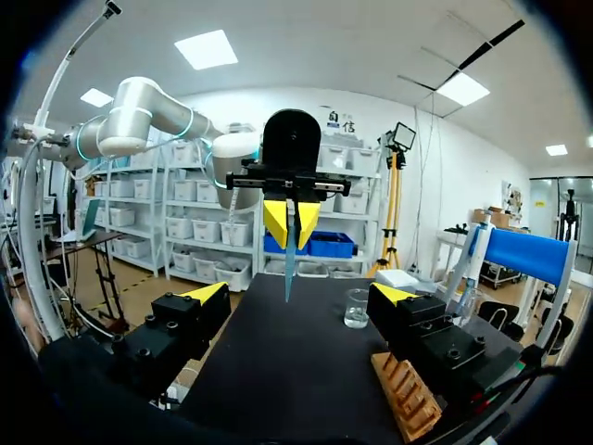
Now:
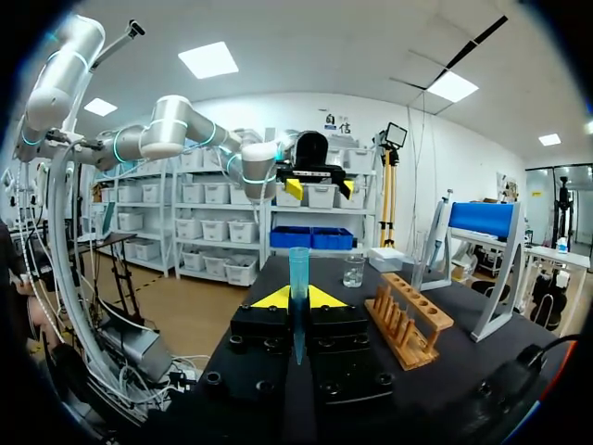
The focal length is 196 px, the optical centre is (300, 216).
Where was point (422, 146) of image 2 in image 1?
[429, 150]
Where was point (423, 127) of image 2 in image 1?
[431, 130]
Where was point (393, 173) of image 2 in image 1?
[398, 177]
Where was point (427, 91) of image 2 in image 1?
[437, 92]
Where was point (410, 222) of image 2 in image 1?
[414, 229]
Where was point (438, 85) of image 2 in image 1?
[448, 87]
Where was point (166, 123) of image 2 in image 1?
[125, 112]
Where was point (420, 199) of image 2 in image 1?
[424, 206]
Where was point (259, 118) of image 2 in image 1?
[259, 112]
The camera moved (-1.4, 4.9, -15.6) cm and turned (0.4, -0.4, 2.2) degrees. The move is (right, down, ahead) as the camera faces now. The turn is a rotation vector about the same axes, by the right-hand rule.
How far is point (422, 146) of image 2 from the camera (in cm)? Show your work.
Match in image 1: (429, 150)
Lens distortion: too large to triangulate
Estimated depth ≈ 245.9 cm
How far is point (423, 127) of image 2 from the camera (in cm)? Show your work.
Match in image 1: (431, 130)
Lens distortion: too large to triangulate
Estimated depth ≈ 244.0 cm
